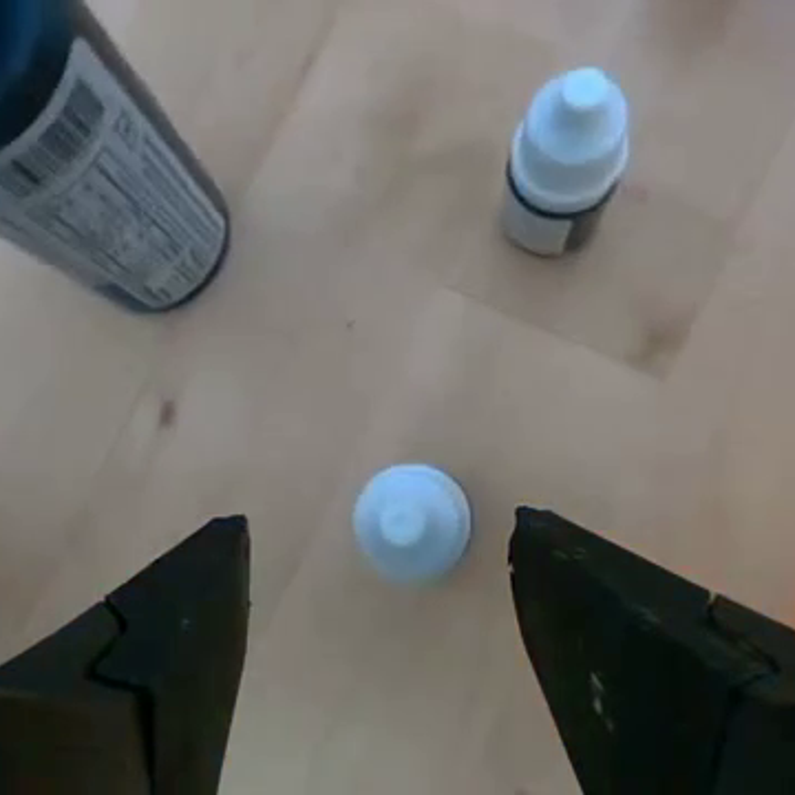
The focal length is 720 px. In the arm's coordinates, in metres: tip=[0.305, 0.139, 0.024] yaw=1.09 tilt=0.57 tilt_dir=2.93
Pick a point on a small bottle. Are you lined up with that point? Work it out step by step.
Small bottle: at (570, 153)
Going straight down, the gripper lands at: (374, 529)
Gap right in the picture ~ 0.031 m
Gap up in the picture ~ 0.055 m
Picture right, in the arm's axes = (cos(yaw), sin(yaw)) = (cos(1.09), sin(1.09)) = (0.462, 0.887)
Picture up, in the arm's axes = (-sin(yaw), cos(yaw)) = (-0.887, 0.462)
Move = gap right * picture right + gap up * picture up = 0.031 * (0.462, 0.887) + 0.055 * (-0.887, 0.462) = (-0.034, 0.053) m
Goal = tip + move = (0.305, 0.139) + (-0.034, 0.053) = (0.271, 0.192) m
Distance to move = sqrt((-0.034)**2 + 0.053**2) = 0.063 m
Lined up (within 0.02 m)? 0.063 >= 0.02, so no
